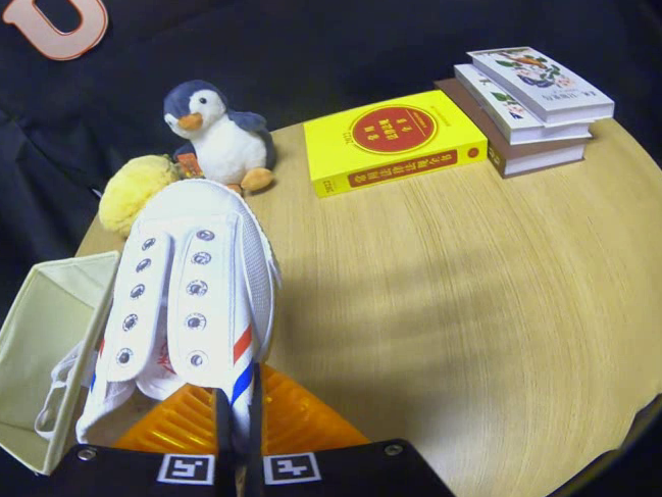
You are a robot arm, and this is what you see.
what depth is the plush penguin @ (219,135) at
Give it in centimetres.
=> ~46.1 cm
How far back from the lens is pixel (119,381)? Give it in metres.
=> ~0.102 m
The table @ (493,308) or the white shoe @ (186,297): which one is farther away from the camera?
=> the table
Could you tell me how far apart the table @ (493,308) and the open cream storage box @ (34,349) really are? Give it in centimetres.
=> ~53.8 cm
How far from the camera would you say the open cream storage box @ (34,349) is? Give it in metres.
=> ~0.281 m
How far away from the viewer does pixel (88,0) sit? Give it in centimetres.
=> ~36.4 cm
